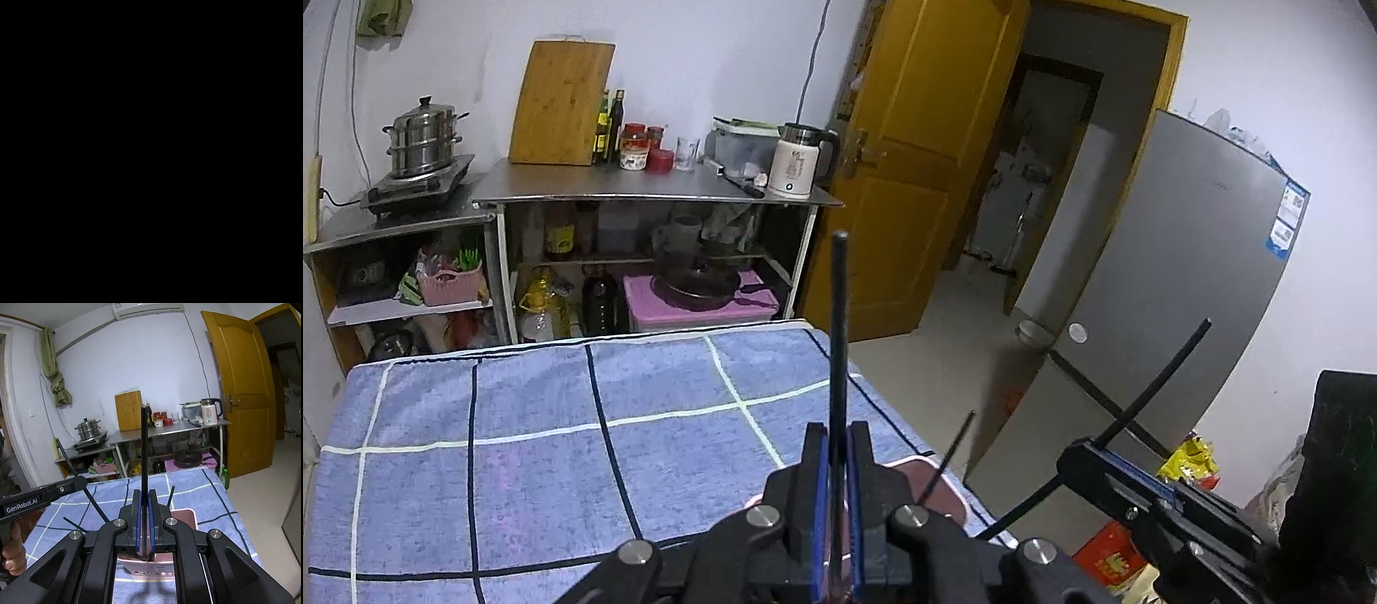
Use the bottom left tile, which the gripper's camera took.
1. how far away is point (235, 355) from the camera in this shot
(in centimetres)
Roughly 100.3 centimetres from the viewpoint.
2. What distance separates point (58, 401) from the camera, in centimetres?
Roughly 140.7 centimetres.
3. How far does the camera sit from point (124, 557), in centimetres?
I'd estimate 20.7 centimetres.
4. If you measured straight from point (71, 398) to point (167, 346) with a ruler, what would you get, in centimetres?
roughly 133.9 centimetres
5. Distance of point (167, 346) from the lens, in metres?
About 1.309 metres.
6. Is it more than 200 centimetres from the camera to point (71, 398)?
nope
